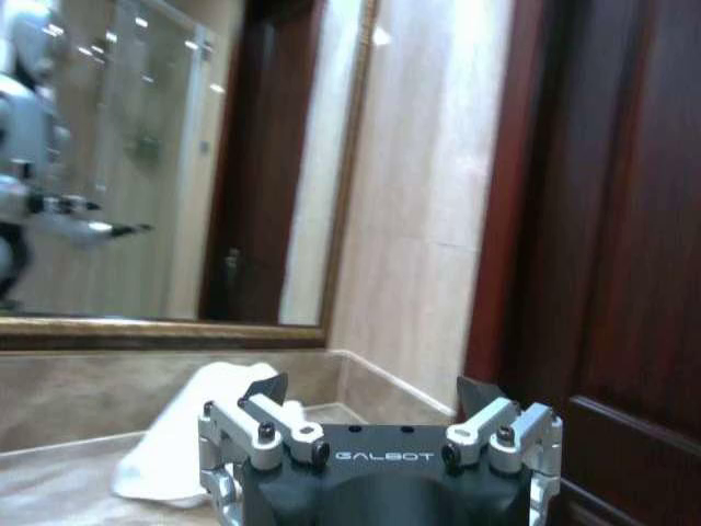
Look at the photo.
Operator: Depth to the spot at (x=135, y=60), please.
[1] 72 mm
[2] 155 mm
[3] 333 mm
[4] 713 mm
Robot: [4] 713 mm
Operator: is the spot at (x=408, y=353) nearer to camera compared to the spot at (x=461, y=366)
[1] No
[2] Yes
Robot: [1] No
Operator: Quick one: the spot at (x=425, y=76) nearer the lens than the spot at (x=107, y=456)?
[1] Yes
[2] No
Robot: [2] No
